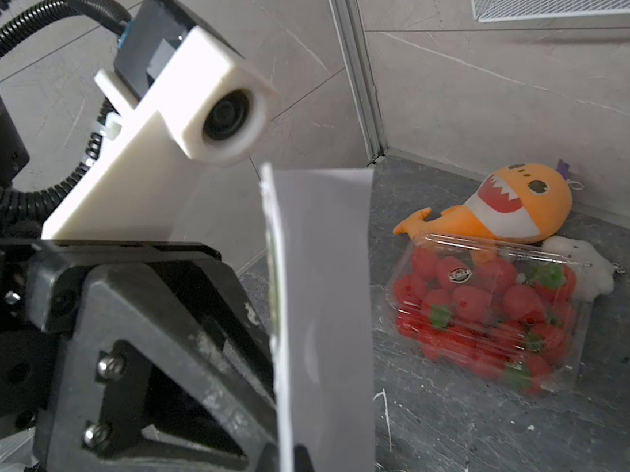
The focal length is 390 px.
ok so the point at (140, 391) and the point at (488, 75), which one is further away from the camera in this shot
The point at (488, 75)
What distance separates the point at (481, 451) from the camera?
40 cm
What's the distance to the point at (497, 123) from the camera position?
64 cm
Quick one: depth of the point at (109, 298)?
10 cm
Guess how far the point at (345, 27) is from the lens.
75 cm
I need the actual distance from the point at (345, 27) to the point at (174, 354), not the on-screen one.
77 cm
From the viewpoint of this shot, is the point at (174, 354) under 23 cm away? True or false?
True
